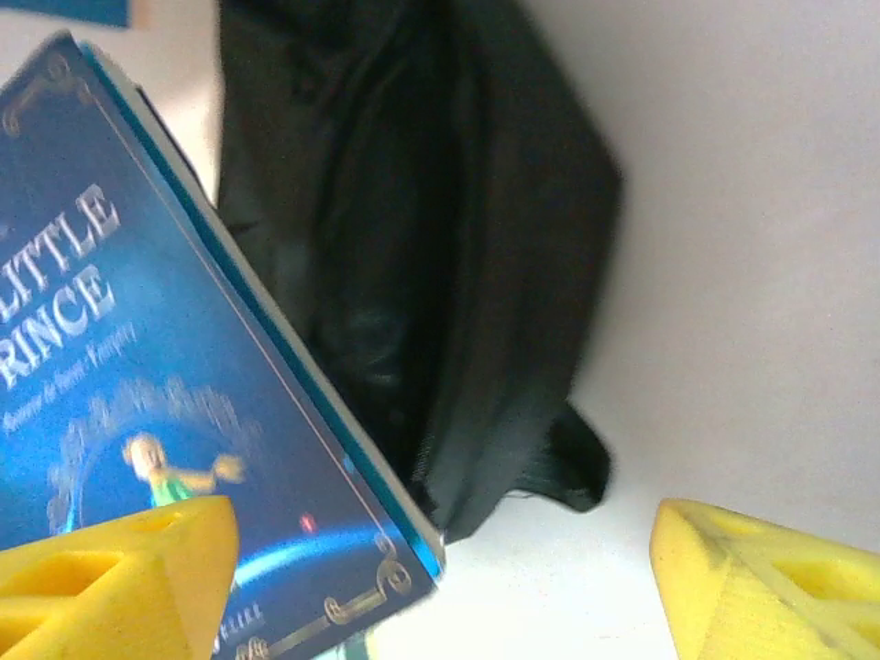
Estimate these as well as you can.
The bag at (420, 179), when compared with the cover at (147, 391) in the photo, sits on the right.
Vertical direction in the photo, the bag at (420, 179) to the cover at (147, 391): down.
